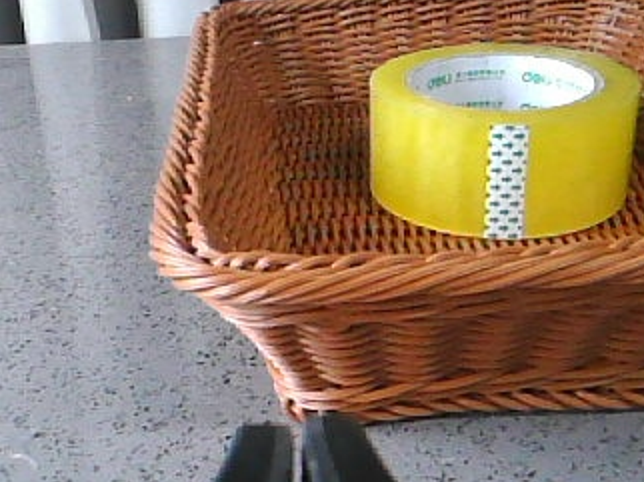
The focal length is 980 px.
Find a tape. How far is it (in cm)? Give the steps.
Position in the image: (499, 139)
Edge pixels: (371, 142), (633, 142)
Apparent size = 633 - 371 = 262 px
True size ≈ 10.5 cm
Distance = focal length · true size / apparent size = 980 · 10.5 / 262 = 39.3 cm
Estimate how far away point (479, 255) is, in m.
0.259
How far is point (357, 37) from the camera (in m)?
0.542
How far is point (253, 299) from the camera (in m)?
0.255
